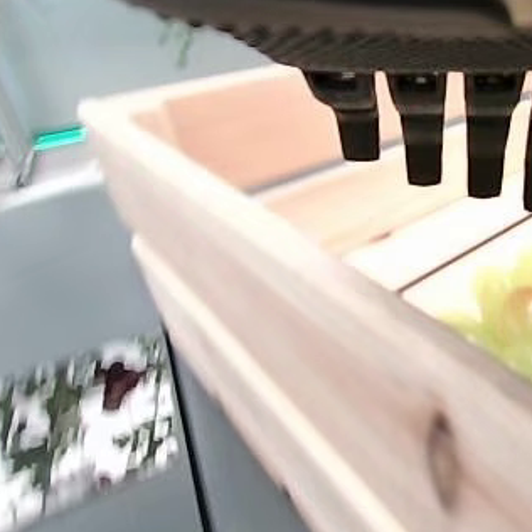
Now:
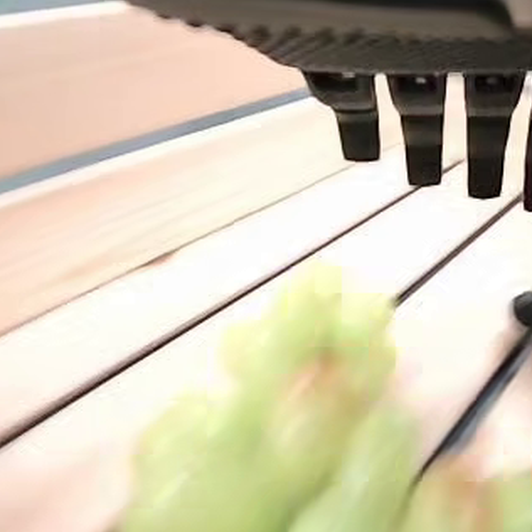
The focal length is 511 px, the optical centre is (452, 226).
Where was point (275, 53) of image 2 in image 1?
on the gripper
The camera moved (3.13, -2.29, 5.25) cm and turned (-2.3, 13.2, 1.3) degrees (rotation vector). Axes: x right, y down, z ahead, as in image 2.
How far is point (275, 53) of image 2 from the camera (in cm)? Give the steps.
In image 1: it moves with the camera, so can't triangulate
Estimated depth ≈ 7.6 cm
